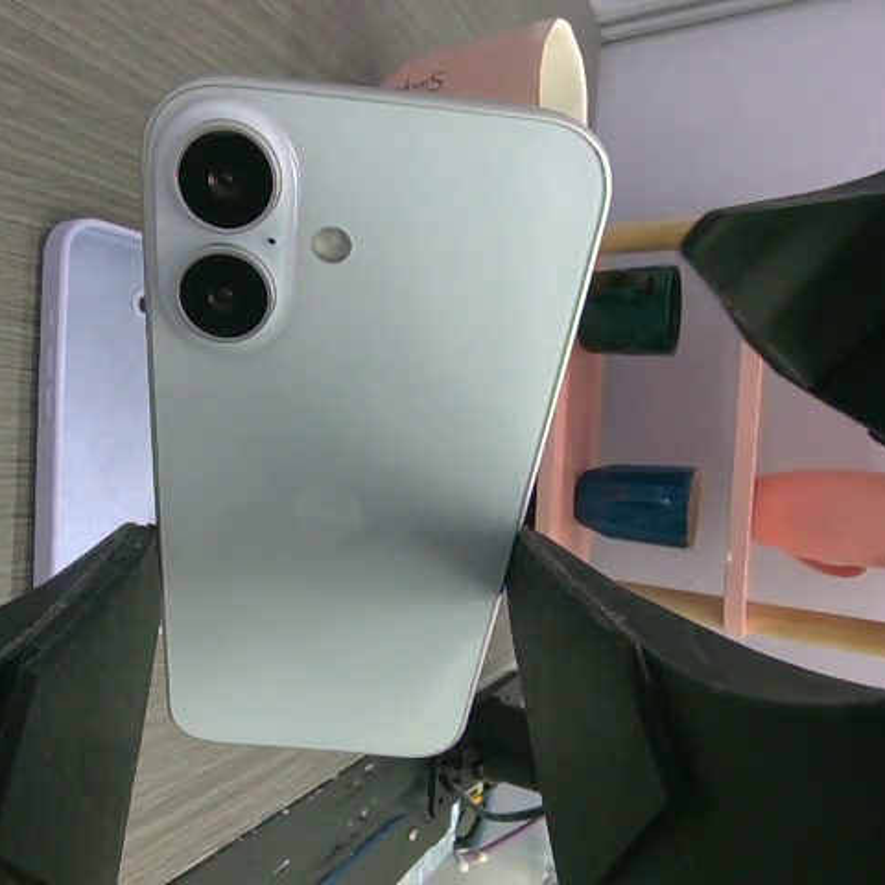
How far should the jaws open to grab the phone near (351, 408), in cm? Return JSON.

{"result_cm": 6.8}

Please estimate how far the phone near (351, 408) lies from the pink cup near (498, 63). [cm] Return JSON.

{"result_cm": 28.2}

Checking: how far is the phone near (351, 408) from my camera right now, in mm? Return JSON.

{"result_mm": 123}

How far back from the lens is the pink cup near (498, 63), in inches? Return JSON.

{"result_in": 13.2}

